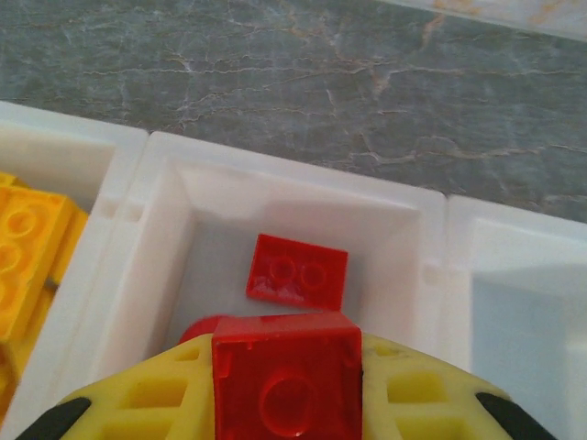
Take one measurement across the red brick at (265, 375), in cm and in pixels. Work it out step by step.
Actual span ≈ 2.8 cm
Endpoints: (214, 375), (360, 375)
Apparent span = 360 - 214 = 146 px
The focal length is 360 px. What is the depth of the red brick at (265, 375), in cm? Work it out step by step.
Depth = focal length · actual span / apparent span = 360 · 2.8 / 146 = 6.9 cm
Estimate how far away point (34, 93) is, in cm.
23.2
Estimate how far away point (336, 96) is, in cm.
25.3
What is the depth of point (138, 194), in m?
0.132
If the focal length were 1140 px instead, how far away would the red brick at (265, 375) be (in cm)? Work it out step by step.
Depth = focal length · actual span / apparent span = 1140 · 2.8 / 146 = 21.9 cm
